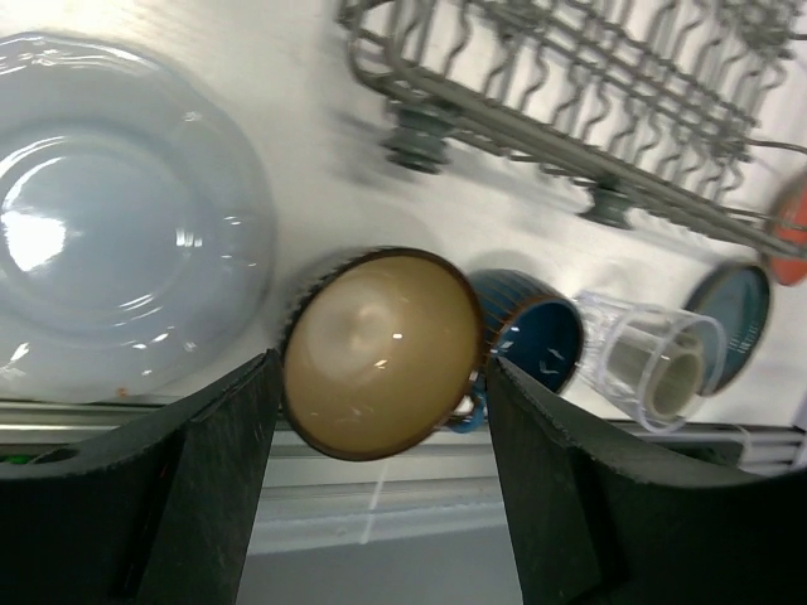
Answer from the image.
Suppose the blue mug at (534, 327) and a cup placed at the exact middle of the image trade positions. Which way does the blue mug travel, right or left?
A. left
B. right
A
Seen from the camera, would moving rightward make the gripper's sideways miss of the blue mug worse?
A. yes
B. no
B
